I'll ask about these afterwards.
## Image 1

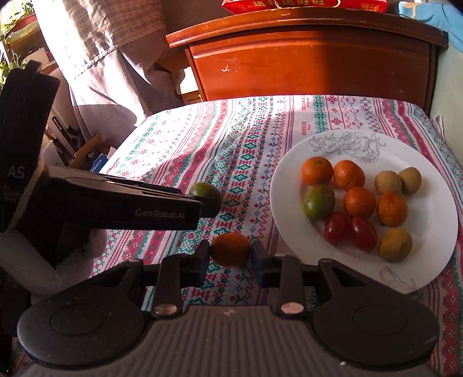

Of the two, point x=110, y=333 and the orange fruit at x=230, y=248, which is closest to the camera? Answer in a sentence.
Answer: Out of point x=110, y=333 and the orange fruit at x=230, y=248, closest to the camera is point x=110, y=333.
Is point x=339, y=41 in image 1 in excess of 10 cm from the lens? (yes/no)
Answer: Yes.
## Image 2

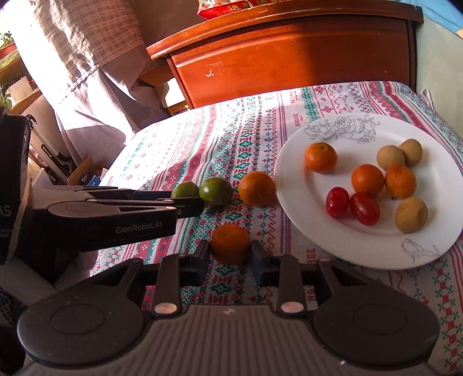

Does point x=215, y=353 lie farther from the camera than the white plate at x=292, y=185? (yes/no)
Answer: No.
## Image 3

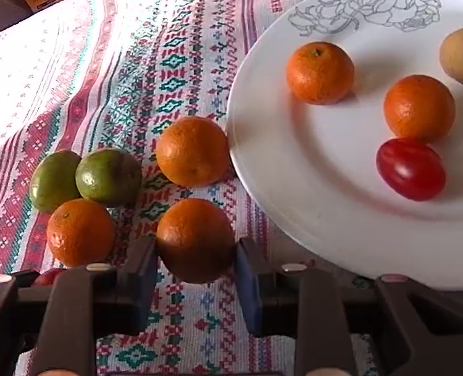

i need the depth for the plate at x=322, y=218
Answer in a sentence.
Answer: In this image, the depth of the plate at x=322, y=218 is roughly 16.9 cm.
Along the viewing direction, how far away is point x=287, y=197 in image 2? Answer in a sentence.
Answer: The camera is separated from point x=287, y=197 in image 2 by 17.8 cm.
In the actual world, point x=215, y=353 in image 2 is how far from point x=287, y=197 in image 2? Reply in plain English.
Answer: Straight-line distance, point x=215, y=353 in image 2 to point x=287, y=197 in image 2: 15.2 cm.
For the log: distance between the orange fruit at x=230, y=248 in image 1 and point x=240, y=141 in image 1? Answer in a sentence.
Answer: Measured in 3D, the distance from the orange fruit at x=230, y=248 in image 1 to point x=240, y=141 in image 1 is 18.6 cm.
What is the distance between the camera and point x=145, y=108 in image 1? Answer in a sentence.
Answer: As far as I can tell, point x=145, y=108 in image 1 is 53.8 cm from the camera.
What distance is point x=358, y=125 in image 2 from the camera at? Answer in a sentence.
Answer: As far as I can tell, point x=358, y=125 in image 2 is 21.8 cm from the camera.
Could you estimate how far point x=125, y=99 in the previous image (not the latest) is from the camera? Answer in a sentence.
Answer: Point x=125, y=99 in the previous image (not the latest) lies at roughly 49.9 cm from the camera.
